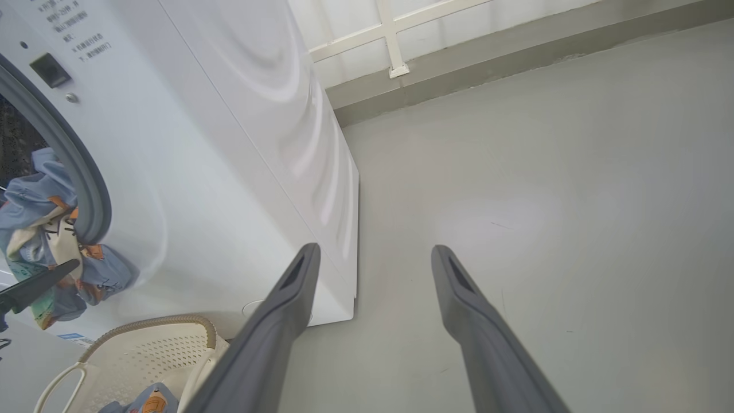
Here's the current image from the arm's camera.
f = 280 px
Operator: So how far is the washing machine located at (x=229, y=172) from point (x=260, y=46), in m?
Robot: 0.189 m
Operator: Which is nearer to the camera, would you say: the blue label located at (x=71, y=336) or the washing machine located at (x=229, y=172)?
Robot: the washing machine
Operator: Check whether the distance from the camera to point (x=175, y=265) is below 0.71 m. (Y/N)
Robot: Y
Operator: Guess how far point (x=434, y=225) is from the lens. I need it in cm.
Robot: 54.5 cm
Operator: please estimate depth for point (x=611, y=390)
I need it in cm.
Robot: 29.2 cm
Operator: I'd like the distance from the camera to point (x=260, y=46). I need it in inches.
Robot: 13.5 in
